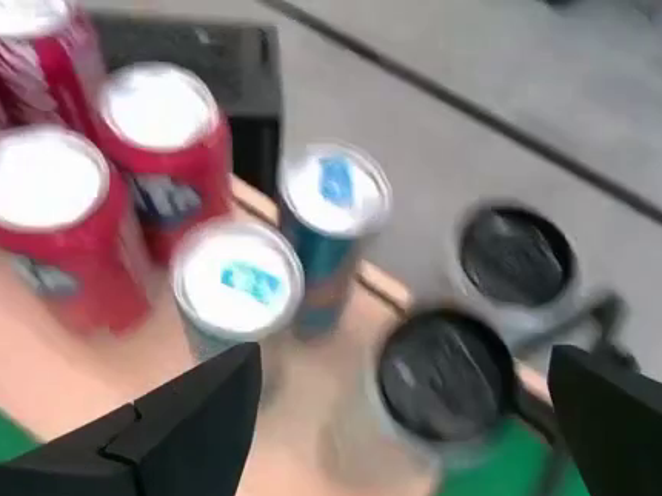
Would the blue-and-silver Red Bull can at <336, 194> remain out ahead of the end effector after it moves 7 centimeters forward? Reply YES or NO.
YES

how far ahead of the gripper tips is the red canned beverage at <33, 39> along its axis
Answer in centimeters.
18.8 centimeters

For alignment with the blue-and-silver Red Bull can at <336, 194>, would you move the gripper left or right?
left

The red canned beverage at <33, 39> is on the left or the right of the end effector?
left

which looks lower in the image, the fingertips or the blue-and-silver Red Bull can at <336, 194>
the fingertips

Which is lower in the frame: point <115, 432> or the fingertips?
point <115, 432>

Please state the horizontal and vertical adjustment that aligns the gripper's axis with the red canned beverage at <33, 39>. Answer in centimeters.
left by 18.2 centimeters, up by 8.2 centimeters

